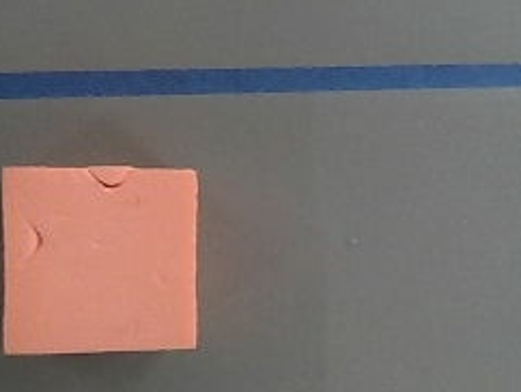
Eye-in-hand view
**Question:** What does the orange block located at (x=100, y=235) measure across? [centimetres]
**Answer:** 5.9 cm

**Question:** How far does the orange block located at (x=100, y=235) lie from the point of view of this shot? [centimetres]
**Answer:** 31.7 cm

